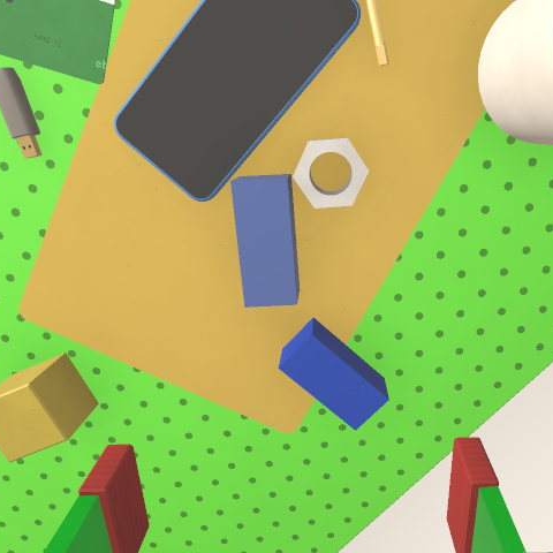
Sideways distance, fingertips to the block @ [36, 408]?
A. right 7 inches
B. left 7 inches
B
Should the jaws be shifted right to match up with the phone?
A. No
B. Yes
A
How far are the pincers' tips from pixel [237, 387]?
A. 15 inches
B. 9 inches
B
how much the gripper must go left-right, up-down and front-back for touching the nut?
A. right 0 inches / up 1 inch / forward 7 inches
B. right 0 inches / down 1 inch / forward 7 inches
A
What side-to-side motion aligns the claw with the block @ [266, 240]?
A. left 1 inch
B. right 1 inch
A
In the gripper's own frame, what is the left/right and up/down move toward the plug?
A. right 7 inches / up 3 inches
B. left 7 inches / up 3 inches
C. right 7 inches / down 3 inches
D. left 7 inches / down 3 inches
B
How big is the gap between the gripper tips and the card?
A. 11 inches
B. 23 inches
A
Along the gripper's pointing direction, would the block @ [266, 240] lie beyond a 3 inches advance?
A. Yes
B. No
A
